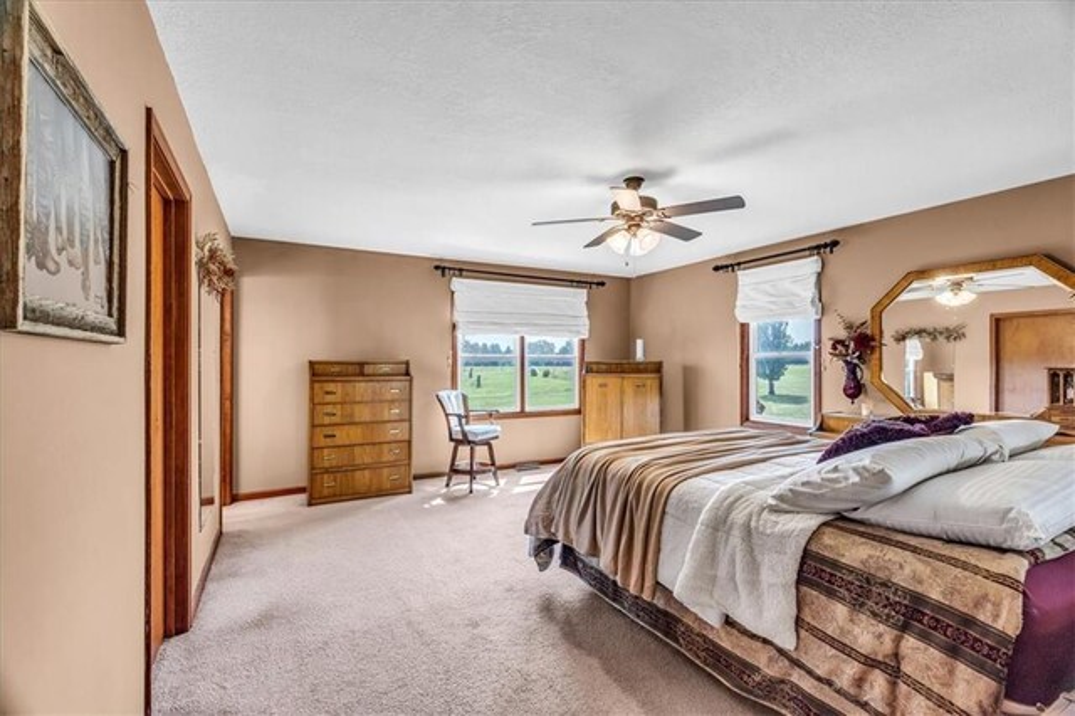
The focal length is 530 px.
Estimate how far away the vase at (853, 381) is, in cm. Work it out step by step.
Opposite edges: (853, 361), (852, 403)
Actual size ~ 32.9 cm
Size in the image = sqrt((853 - 852)**2 + (403 - 361)**2) = 42 px
Distance from the camera = focal length * actual size / size in the image = 530 * 32.9 / 42 = 415.2 cm
